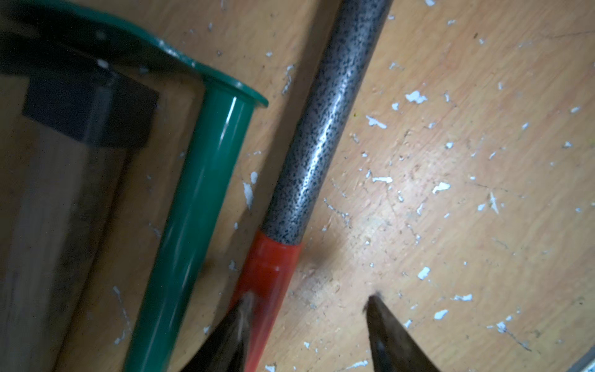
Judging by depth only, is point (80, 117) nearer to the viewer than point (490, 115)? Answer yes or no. yes
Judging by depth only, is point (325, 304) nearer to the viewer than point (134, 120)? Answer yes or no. no
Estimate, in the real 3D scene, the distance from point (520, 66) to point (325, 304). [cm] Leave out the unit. 16.6
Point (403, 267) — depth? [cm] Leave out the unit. 12.7
